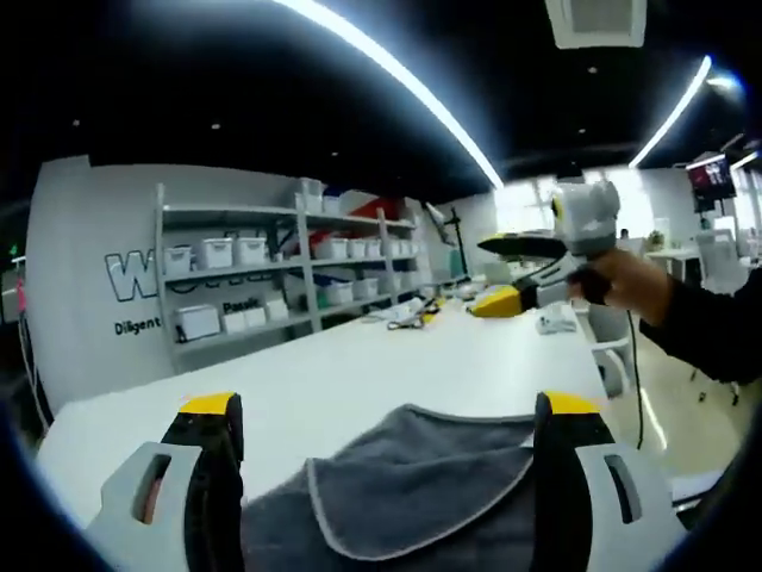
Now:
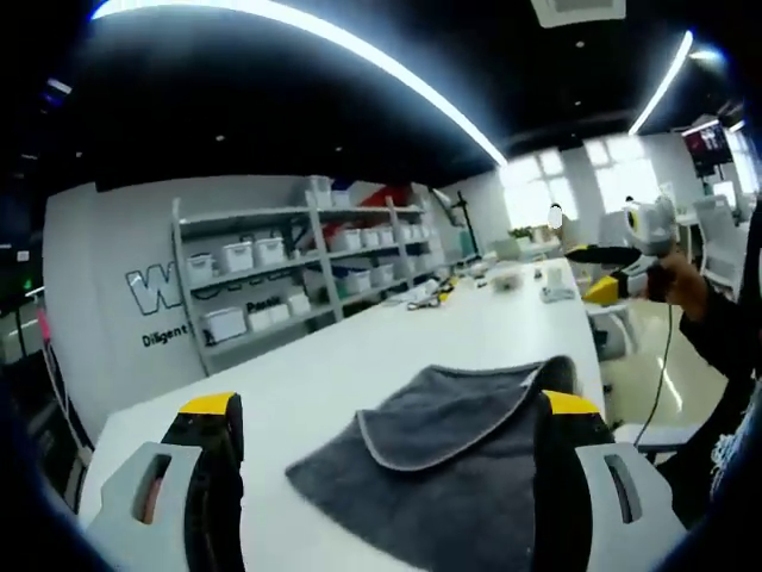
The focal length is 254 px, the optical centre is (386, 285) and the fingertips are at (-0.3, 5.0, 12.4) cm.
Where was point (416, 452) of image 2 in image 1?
[381, 532]
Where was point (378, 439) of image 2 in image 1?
[330, 506]
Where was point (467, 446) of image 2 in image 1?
[450, 531]
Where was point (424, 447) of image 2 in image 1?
[393, 526]
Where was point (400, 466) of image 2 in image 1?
[358, 553]
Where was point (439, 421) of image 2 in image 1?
[415, 488]
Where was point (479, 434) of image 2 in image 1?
[467, 516]
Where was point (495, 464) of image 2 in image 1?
[489, 552]
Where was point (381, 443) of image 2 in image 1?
[334, 514]
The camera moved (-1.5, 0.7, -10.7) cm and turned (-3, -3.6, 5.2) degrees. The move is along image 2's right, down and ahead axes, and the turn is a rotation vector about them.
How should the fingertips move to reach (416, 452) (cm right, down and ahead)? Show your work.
Match in image 1: (381, 532)
Lens distortion: too large to triangulate
Depth by eye ~ 26.2 cm
Right of the camera ~ 3.7 cm
Down from the camera ~ 20.4 cm
From the fingertips = (right, down, depth) - fingertips = (3.7, 20.4, 26.2) - (-0.3, 5.0, 12.4) = (4.0, 15.4, 13.8) cm
Would closing now pinch that exact spot? no
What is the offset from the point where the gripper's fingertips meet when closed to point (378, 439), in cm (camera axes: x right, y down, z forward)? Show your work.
Match in image 1: (330, 506)
Lens distortion: too large to triangulate
Depth by eye ~ 31.0 cm
Right of the camera ~ -1.1 cm
Down from the camera ~ 21.5 cm
From the fingertips = (right, down, depth) - fingertips = (-1.1, 21.5, 31.0) - (-0.3, 5.0, 12.4) = (-0.8, 16.5, 18.6) cm
Would closing now pinch that exact spot? no
